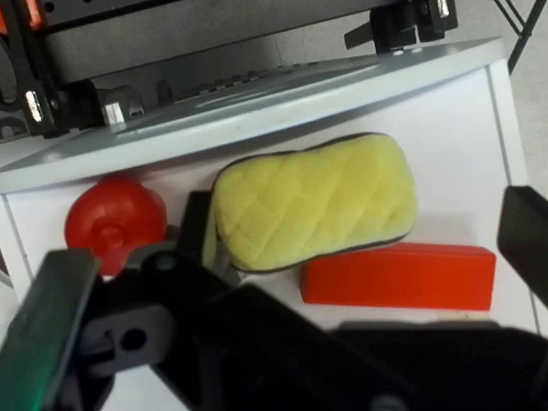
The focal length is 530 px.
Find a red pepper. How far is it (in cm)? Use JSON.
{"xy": [112, 218], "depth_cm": 20.8}
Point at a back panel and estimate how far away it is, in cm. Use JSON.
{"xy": [251, 120], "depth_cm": 20.1}
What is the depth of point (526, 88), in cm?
113.1
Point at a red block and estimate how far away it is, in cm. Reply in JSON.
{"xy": [400, 279], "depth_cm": 25.3}
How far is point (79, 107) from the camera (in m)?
0.41
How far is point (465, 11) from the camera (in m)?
1.11
